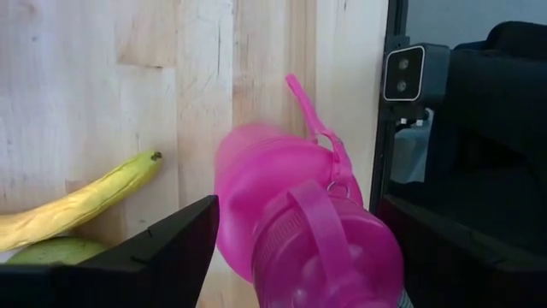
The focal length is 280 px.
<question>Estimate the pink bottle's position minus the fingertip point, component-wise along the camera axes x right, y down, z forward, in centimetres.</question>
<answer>(-0.3, 0.4, -3.4)</answer>
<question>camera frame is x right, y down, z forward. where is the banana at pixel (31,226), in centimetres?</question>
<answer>(-16.9, 4.8, 18.9)</answer>
